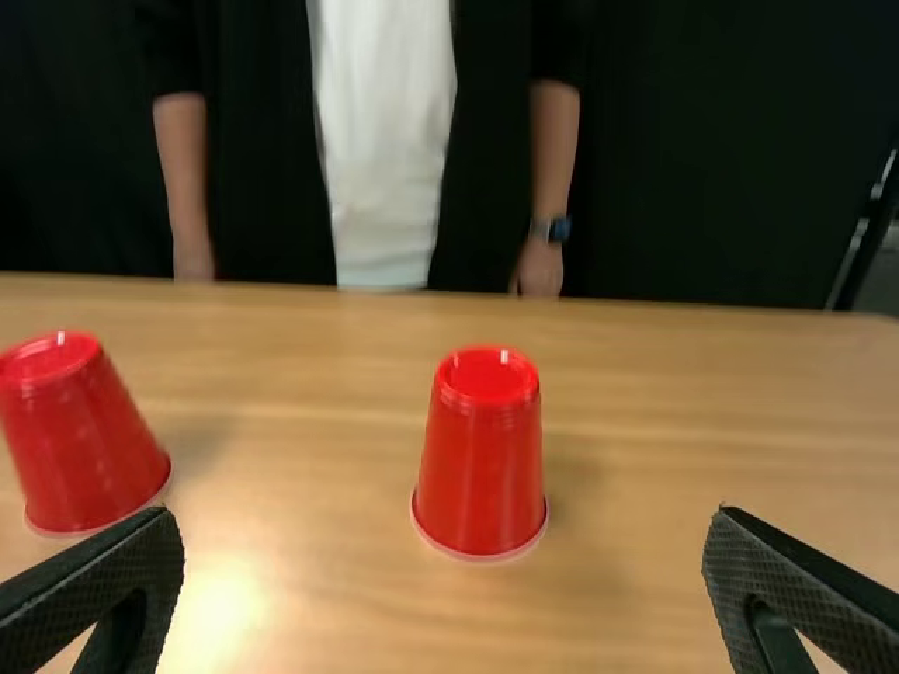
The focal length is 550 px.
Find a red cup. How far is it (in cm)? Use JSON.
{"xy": [479, 504], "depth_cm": 32.9}
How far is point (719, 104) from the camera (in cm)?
77.6
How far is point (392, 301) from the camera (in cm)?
65.0
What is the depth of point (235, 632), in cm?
30.5
